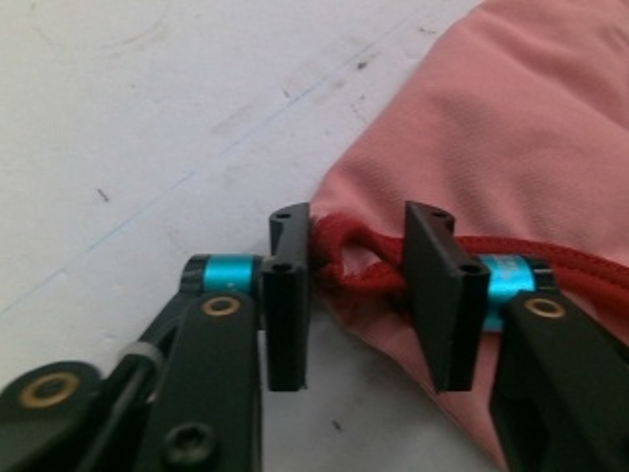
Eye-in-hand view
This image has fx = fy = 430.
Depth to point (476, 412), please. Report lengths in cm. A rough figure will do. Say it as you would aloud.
Nine centimetres.
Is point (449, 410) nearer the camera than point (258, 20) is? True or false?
True.
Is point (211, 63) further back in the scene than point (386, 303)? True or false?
True.
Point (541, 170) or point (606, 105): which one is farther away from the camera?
Point (606, 105).
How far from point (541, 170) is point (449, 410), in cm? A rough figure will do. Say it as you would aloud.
Six centimetres.
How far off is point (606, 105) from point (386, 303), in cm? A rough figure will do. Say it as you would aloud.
Nine centimetres.
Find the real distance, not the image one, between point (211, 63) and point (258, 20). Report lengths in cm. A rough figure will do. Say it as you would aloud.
Three centimetres.
